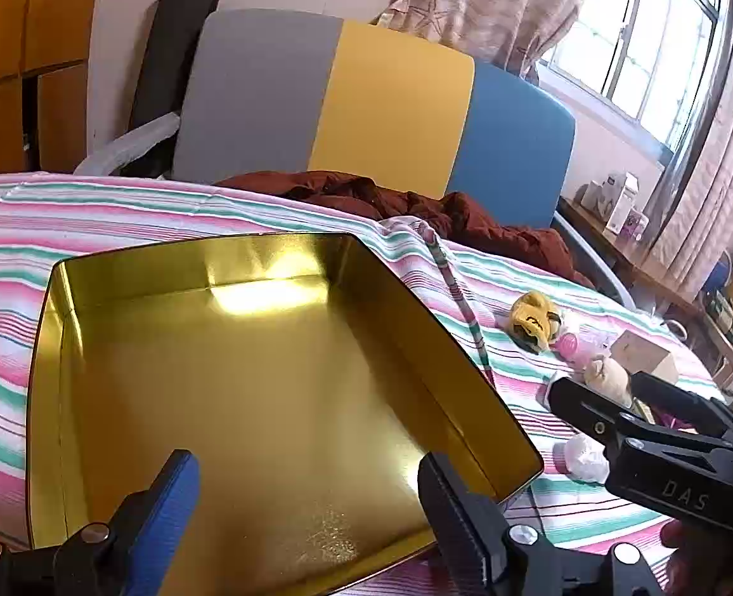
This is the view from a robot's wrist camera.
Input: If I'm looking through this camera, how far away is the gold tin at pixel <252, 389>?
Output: 10.3 in
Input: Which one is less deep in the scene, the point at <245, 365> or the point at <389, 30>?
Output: the point at <245, 365>
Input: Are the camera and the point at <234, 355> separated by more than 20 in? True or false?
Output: false
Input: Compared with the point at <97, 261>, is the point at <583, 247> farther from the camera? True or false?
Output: true
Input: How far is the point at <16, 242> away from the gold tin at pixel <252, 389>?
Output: 13.8 in
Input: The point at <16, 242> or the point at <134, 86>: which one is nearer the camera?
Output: the point at <16, 242>
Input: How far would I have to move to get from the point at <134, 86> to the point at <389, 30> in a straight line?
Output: 35.1 in
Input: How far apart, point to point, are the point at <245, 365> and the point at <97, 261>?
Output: 5.9 in
